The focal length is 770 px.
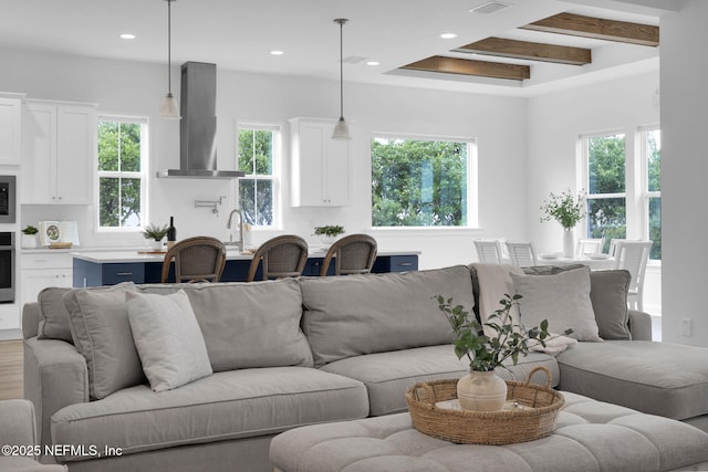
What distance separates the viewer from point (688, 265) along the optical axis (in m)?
5.41

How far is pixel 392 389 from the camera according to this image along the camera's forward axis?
3.18 m

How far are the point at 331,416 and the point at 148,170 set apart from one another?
18.9 ft

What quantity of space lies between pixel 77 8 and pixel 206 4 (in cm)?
103

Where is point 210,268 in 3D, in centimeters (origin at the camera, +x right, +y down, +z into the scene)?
(-102, 23, 553)

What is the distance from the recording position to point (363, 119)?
30.8 feet

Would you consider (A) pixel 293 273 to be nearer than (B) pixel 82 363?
No

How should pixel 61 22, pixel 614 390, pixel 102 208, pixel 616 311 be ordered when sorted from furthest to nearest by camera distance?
1. pixel 102 208
2. pixel 61 22
3. pixel 616 311
4. pixel 614 390

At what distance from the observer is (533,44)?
27.2 ft

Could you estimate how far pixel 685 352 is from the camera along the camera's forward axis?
3693 millimetres

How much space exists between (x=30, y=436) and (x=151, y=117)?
637 centimetres

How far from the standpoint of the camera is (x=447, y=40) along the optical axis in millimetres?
7184

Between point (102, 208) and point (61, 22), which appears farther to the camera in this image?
point (102, 208)

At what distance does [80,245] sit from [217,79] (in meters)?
2.33

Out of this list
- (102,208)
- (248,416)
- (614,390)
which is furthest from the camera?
(102,208)

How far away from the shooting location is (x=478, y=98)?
33.4 feet

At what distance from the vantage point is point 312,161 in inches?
347

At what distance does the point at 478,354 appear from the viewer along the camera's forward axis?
2434mm

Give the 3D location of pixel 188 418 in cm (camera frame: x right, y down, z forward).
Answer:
(-58, 65, 273)

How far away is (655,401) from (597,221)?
21.8ft

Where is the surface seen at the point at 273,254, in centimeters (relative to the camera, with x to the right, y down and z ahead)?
(-60, 14, 576)

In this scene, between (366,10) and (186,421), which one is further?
(366,10)

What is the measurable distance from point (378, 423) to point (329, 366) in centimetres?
97
